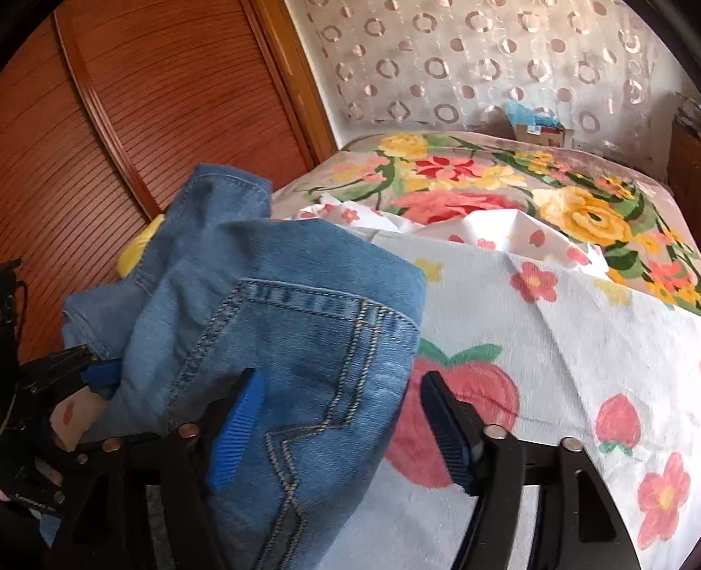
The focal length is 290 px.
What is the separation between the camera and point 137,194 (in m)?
0.587

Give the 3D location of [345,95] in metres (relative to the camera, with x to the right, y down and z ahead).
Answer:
(-0.020, -1.264, 1.627)

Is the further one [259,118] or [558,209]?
[259,118]

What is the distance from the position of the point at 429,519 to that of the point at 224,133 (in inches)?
39.58

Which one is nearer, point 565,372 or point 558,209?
point 565,372

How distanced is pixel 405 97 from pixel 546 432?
1.842 meters

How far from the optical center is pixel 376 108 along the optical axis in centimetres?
161.7

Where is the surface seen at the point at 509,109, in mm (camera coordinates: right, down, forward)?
(883, -982, 1208)

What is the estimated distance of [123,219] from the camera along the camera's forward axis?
0.580m

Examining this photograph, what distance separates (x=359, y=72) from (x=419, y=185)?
1226 millimetres

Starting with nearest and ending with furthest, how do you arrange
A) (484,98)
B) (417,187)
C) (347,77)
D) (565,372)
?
1. (565,372)
2. (417,187)
3. (484,98)
4. (347,77)

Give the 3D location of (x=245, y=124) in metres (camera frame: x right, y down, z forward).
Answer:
(-0.350, -0.555, 0.834)

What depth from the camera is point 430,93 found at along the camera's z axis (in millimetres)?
1386

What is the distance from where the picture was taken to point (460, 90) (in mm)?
1287

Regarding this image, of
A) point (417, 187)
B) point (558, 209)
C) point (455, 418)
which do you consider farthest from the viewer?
point (417, 187)

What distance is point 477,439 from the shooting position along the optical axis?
6.7cm

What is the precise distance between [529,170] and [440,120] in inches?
37.01

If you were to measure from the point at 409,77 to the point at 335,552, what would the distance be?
1.892 meters

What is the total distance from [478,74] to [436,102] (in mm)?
328

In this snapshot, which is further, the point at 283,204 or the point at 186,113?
the point at 283,204

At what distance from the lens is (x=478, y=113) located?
1.336 meters

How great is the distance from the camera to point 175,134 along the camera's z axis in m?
0.637

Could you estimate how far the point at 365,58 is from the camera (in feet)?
4.466
